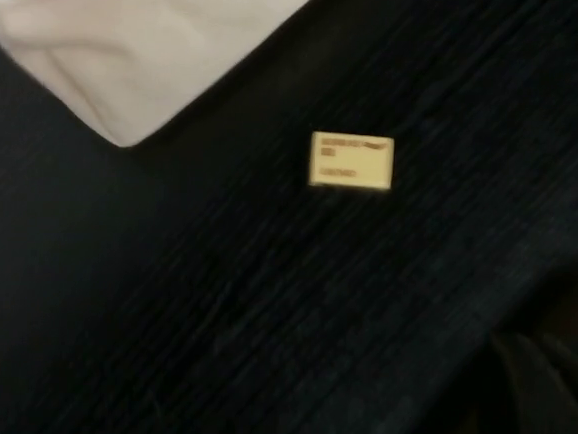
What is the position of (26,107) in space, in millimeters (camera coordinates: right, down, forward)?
(-111, -46, 261)

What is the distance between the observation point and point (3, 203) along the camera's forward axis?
25.7cm

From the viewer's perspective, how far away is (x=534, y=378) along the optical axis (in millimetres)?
91

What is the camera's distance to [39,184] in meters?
0.259

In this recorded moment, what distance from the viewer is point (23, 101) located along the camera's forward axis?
261 millimetres

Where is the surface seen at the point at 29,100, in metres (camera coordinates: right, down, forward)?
(-0.110, -0.049, 0.262)

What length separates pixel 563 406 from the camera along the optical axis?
0.280ft

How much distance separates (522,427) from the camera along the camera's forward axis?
0.077 meters

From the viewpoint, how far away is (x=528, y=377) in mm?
91

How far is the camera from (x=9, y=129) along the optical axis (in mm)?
259

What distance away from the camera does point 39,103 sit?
0.262 m
